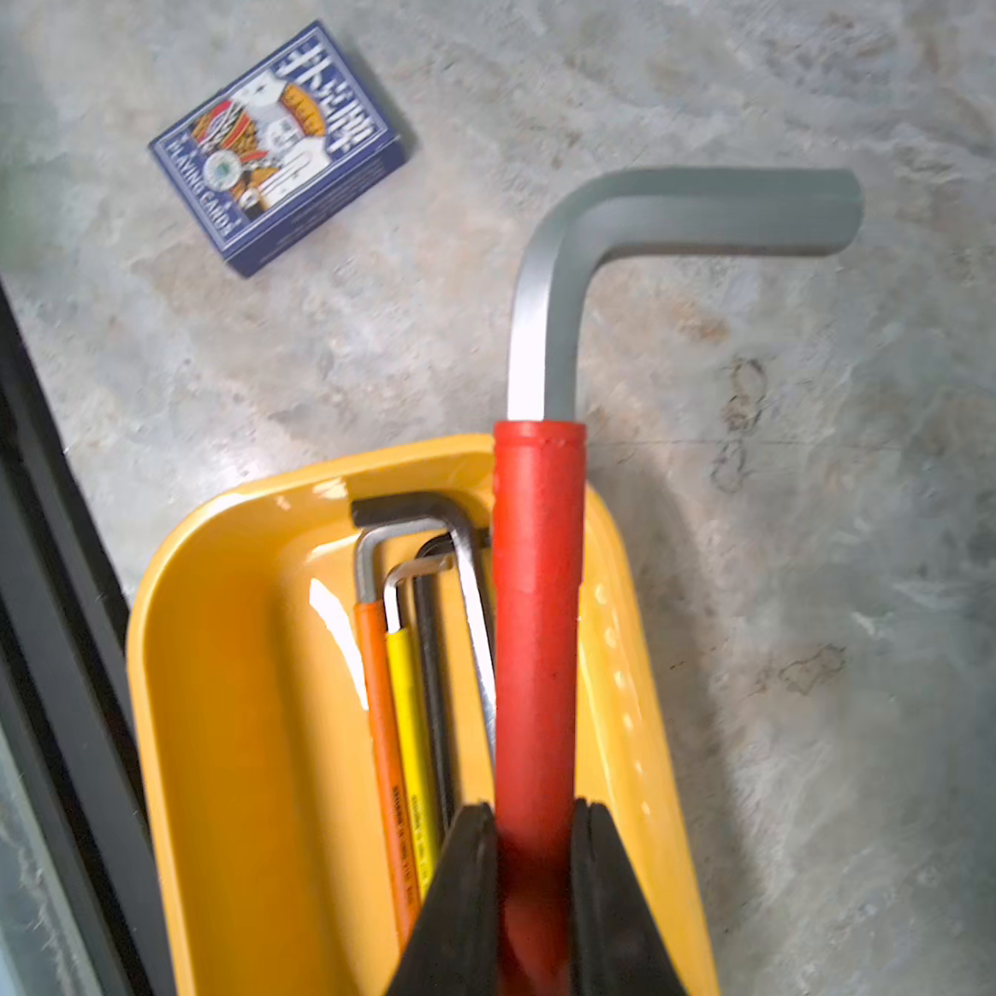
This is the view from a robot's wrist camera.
What distance separates the box from the camera?
Approx. 24.0 cm.

How long would the box be if I held it up to a ruler?
Approx. 8.7 cm.

